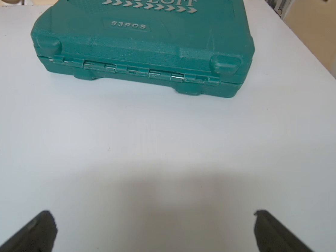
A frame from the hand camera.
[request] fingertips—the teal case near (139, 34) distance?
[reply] 18.0 centimeters
